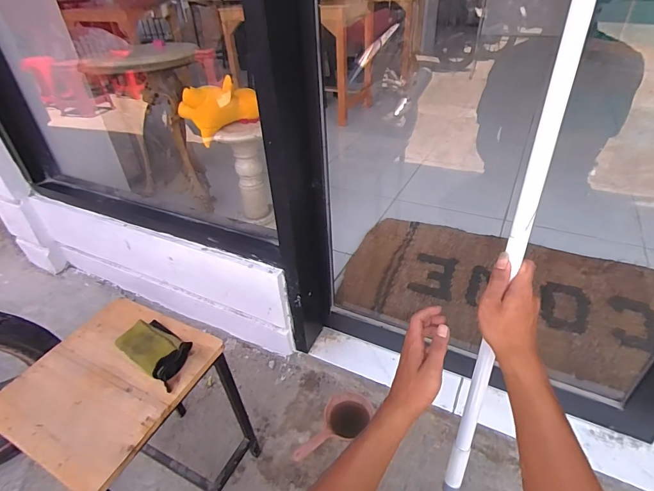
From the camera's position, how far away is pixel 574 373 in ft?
3.328

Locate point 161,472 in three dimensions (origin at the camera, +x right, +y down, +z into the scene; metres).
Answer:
(-0.409, 0.560, 0.939)

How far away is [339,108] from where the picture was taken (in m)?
2.594

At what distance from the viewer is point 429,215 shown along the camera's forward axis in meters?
1.622

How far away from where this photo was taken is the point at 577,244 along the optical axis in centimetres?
145.5

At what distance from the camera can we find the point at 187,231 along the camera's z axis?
3.521 feet

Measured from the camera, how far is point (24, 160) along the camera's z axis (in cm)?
132.8

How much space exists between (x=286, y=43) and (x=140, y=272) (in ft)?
3.023

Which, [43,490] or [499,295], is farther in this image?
[43,490]

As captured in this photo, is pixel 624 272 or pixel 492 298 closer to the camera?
pixel 492 298

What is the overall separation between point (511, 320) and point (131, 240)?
3.547 ft

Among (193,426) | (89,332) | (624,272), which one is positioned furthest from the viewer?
(624,272)

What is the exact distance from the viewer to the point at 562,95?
1.379 feet

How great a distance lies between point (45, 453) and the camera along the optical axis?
0.559m

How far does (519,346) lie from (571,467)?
0.404 feet

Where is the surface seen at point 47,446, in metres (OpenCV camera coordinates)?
(-0.419, 0.301, 0.571)

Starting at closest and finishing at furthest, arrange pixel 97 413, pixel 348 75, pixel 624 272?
pixel 97 413
pixel 624 272
pixel 348 75

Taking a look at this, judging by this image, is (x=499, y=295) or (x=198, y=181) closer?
(x=499, y=295)

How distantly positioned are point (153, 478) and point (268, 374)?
0.373m

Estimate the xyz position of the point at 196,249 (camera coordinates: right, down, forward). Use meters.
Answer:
(-0.368, 0.012, 1.077)

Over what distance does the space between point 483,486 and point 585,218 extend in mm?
1252

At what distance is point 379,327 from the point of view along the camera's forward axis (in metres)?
1.081

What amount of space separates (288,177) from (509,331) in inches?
20.64
